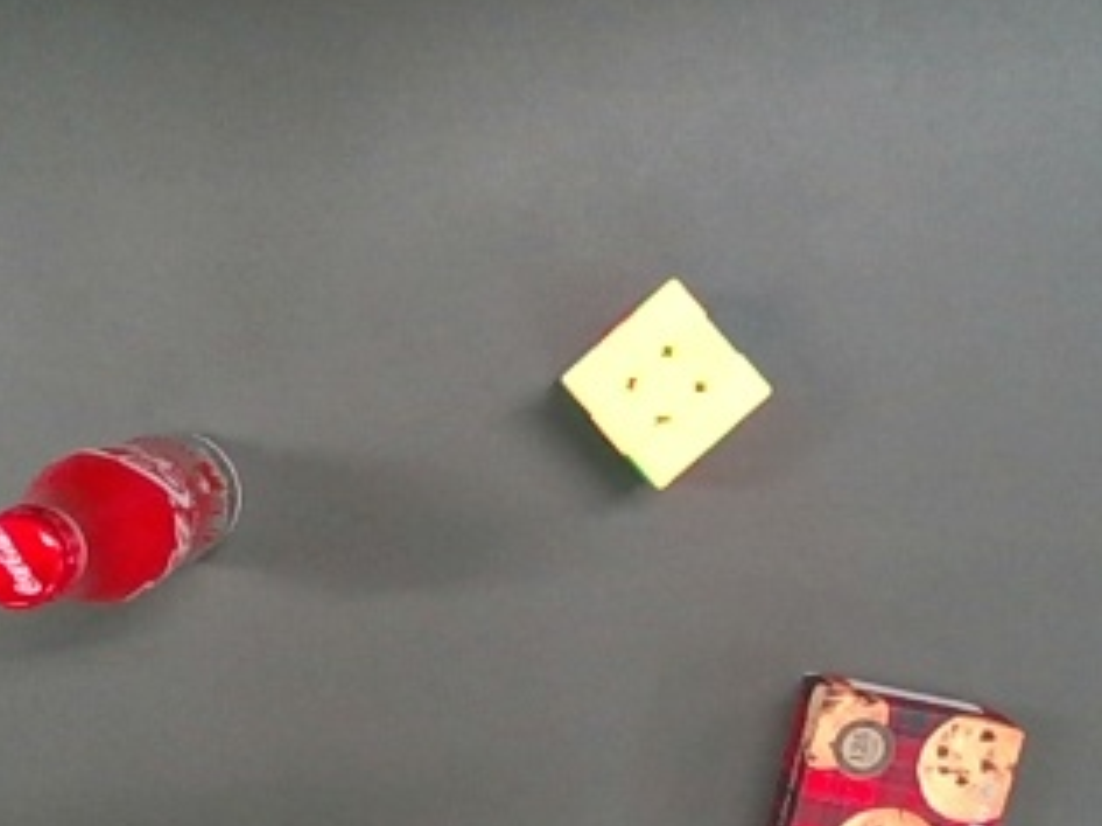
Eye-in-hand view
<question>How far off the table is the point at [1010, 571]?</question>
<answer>0.0 cm</answer>
